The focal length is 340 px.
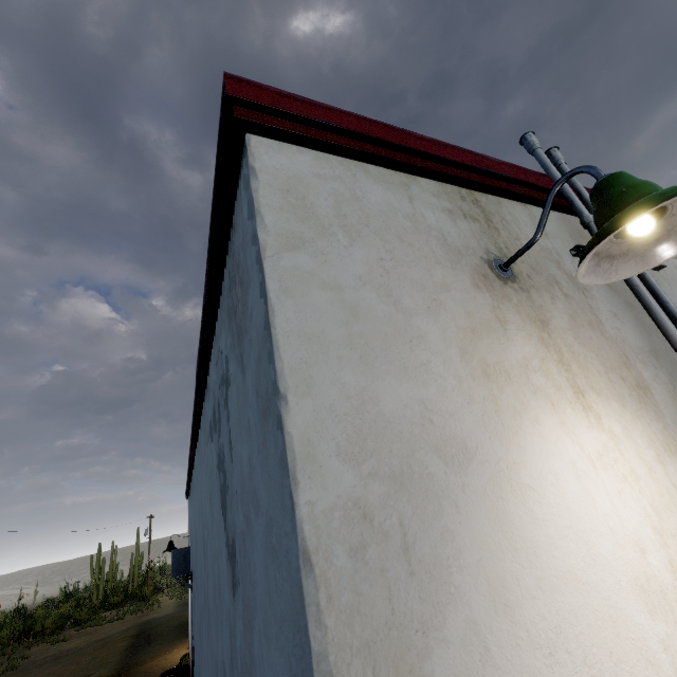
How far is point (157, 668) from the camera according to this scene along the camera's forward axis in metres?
11.3

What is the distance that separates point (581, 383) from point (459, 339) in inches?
24.1

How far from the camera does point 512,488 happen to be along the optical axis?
40.6 inches

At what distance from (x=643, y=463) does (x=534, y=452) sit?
569mm

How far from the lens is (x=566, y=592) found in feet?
3.04

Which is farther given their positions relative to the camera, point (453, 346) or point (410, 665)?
point (453, 346)

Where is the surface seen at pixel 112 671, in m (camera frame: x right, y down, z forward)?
(-8.03, 11.83, 12.04)

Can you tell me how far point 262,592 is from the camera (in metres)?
1.09

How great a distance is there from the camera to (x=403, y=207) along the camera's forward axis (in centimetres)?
159

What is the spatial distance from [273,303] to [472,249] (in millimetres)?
1081

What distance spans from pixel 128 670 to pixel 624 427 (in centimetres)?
1748

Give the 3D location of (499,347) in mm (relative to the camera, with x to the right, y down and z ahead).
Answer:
(639, 36, 1342)

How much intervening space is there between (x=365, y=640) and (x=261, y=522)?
51 cm

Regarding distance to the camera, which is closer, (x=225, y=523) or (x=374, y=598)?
(x=374, y=598)

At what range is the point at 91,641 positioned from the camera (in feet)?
63.2

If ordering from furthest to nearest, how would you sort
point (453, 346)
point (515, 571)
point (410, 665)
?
point (453, 346)
point (515, 571)
point (410, 665)

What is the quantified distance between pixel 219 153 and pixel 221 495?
1.99m

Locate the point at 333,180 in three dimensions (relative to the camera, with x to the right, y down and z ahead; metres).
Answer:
(-0.02, -0.69, 1.49)

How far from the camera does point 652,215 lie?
1.17 m

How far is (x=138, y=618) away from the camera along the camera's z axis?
83.3 feet

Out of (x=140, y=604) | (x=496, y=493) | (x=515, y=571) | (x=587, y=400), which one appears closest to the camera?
(x=515, y=571)

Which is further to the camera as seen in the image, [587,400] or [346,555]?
[587,400]

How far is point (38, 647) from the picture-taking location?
72.9 ft
